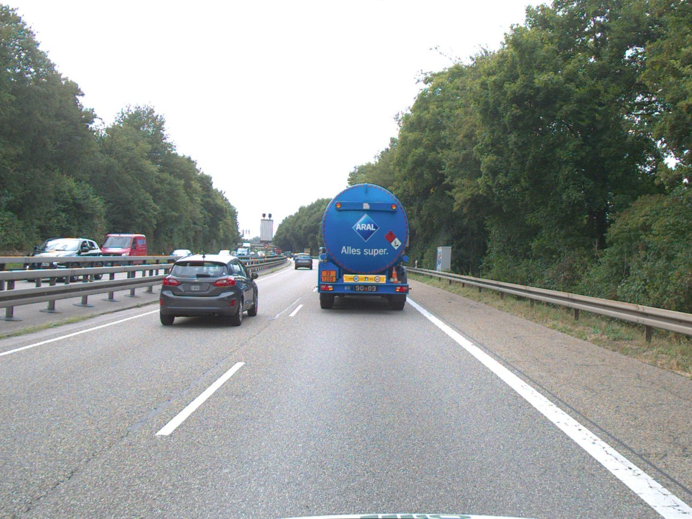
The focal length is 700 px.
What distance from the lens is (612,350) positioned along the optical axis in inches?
463

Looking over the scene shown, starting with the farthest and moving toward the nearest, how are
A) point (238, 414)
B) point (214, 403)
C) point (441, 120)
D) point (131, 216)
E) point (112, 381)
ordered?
point (131, 216) → point (441, 120) → point (112, 381) → point (214, 403) → point (238, 414)

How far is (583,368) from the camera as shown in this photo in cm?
964

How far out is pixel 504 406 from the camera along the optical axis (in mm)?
7201

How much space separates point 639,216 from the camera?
65.9 feet

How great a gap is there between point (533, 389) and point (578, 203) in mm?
17610

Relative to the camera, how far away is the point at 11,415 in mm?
6719

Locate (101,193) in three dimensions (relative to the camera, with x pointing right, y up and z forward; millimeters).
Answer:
(-26286, 6819, 76497)

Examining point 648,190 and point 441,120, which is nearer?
point 648,190

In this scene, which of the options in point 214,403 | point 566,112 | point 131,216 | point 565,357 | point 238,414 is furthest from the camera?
point 131,216

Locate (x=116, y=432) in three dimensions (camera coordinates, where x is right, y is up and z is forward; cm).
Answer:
(-198, -142, 613)

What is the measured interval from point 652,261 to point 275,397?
14.8 meters

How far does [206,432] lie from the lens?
19.9ft

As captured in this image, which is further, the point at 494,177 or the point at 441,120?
the point at 441,120

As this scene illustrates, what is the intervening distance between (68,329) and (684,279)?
46.3ft

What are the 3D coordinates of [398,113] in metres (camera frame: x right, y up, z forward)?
(4.70, 12.43, 62.24)

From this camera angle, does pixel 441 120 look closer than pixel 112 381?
No

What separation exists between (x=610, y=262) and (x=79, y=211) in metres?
53.4

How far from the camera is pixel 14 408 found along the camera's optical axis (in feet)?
23.0

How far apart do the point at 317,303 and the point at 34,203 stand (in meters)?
41.6

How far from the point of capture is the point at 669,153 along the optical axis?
54.9ft

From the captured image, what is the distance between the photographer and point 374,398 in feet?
25.0

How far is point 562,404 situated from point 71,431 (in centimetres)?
477
